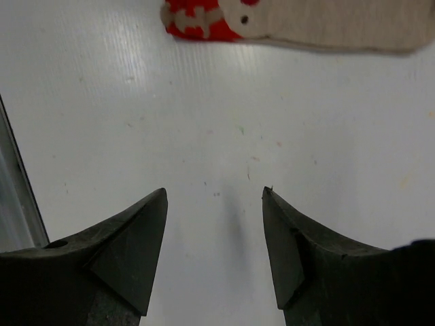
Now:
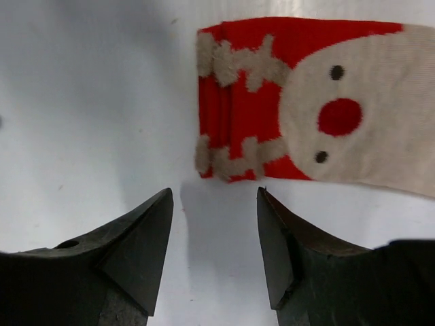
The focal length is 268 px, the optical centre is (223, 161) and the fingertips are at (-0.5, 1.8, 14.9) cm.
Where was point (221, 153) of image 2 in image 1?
[180, 14]
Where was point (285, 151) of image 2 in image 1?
[222, 16]
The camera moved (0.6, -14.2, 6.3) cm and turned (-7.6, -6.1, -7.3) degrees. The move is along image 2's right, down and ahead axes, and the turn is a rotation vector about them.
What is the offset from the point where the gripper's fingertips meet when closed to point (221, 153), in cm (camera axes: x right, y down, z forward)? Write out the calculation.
Same point in image 1: (180, 14)
Lens distortion: small
Corrected for the turn = (180, 14) rotated by (7.6, 6.1, 7.3) degrees = (229, -38)
Shift in y = -38 - 153 = -191 px
Pixels from centre = -38 - 161 = -199 px
Depth = (focal length × move down - pixels from centre × move ahead) / shift = (268 × (-14.2) - (-199) × 6.3) / (-191) = (-3805.6 - (-1253.7)) / (-191) = -2551.9 / (-191) = 13.4 cm
Right of the camera = (x - centre x) × depth / focal length = (221 - 223) × 13.4 / 268 = -0.1 cm
Down from the camera = (y - centre y) × depth / focal length = (153 - 161) × 13.4 / 268 = -0.4 cm
From the fingertips = (right, down, depth) - fingertips = (-0.1, -0.4, 13.4) - (-0.5, 1.8, 14.9) = (0.4, -2.2, -1.5) cm
Would closing now pinch that exact spot? no
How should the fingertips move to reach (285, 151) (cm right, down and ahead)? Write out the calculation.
Same point in image 1: (222, 16)
Lens distortion: small
Corrected for the turn = (222, 16) rotated by (7.6, 6.1, 7.3) degrees = (274, -32)
Shift in y = -32 - 151 = -183 px
Pixels from centre = -32 - 161 = -193 px
Depth = (focal length × move down - pixels from centre × move ahead) / shift = (268 × (-14.2) - (-193) × 6.3) / (-183) = (-3805.6 - (-1215.9)) / (-183) = -2589.7 / (-183) = 14.2 cm
Right of the camera = (x - centre x) × depth / focal length = (285 - 223) × 14.2 / 268 = 3.3 cm
Down from the camera = (y - centre y) × depth / focal length = (151 - 161) × 14.2 / 268 = -0.5 cm
From the fingertips = (right, down, depth) - fingertips = (3.3, -0.5, 14.2) - (-0.5, 1.8, 14.9) = (3.8, -2.3, -0.7) cm
Would closing now pinch that exact spot? no
